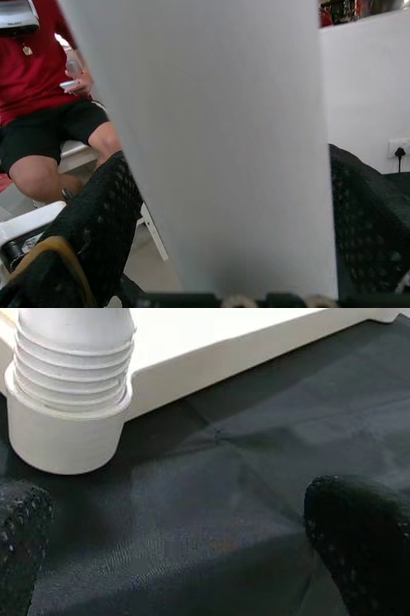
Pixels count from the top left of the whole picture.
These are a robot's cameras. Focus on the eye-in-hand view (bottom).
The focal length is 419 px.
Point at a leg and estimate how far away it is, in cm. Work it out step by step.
Position in the image: (77, 365)
Edge pixels: (15, 335), (133, 344)
Span in the image = √((133 − 15)² + (344 − 335)²) = 118 px
True span ≈ 4.6 cm
Depth = focal length × true span ÷ span in the image = 419 × 4.6 ÷ 118 = 16.3 cm
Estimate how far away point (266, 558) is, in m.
0.183
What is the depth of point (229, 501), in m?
0.205
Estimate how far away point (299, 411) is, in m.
0.289
